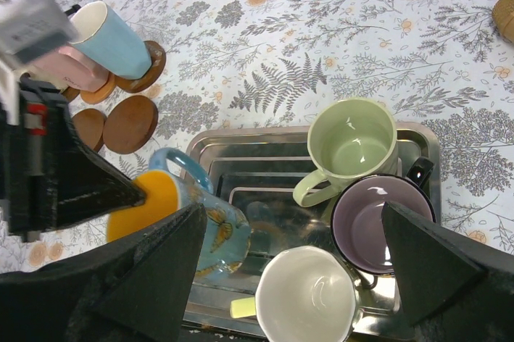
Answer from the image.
Operator: With respect to the pale green cup seen at (x=352, y=148), does a rightward slide of the gripper in the camera image move it toward it or away from it?
Robot: toward it
Operator: If the arm reached for the image centre instead of the mauve cup seen at (x=378, y=189), which way would it be off from the mauve cup seen at (x=378, y=189), right or left?
Robot: left
Operator: Would a sideways shift to the camera's right take the gripper toward or away from the mauve cup seen at (x=378, y=189)?
Robot: toward
